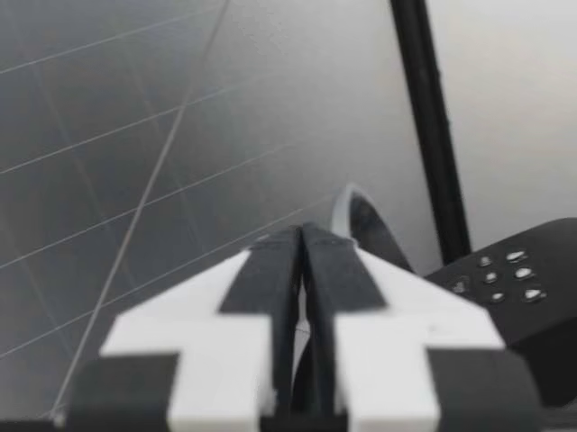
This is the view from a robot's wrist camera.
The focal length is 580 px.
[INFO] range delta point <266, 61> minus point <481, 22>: -8 centimeters
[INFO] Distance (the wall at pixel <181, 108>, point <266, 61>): 6 centimeters
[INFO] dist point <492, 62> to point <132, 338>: 47 centimeters
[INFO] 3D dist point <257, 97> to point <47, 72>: 13 centimeters
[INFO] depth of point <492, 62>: 47 centimeters
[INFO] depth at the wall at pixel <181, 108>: 35 centimeters
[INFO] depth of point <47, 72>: 31 centimeters
